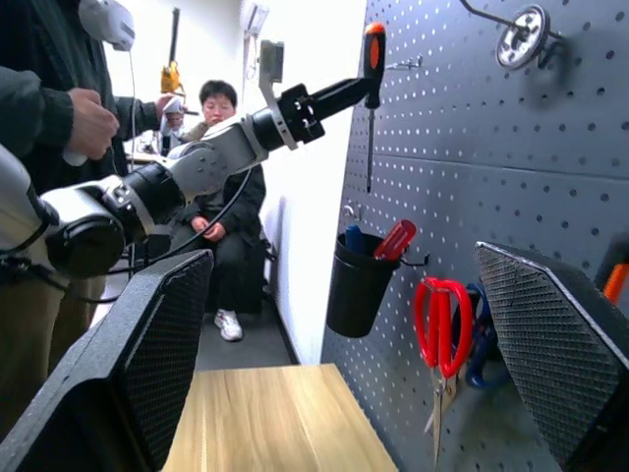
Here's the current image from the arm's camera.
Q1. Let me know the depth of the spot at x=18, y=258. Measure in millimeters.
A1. 319 mm.

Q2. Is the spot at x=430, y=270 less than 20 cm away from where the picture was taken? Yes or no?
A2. no

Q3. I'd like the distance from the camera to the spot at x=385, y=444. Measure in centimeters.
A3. Approximately 55.9 cm.

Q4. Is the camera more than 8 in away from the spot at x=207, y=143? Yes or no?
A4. yes

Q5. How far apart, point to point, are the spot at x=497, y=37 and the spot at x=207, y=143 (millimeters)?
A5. roughly 302 mm

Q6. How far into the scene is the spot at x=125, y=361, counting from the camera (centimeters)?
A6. Somewhere near 6.0 cm.

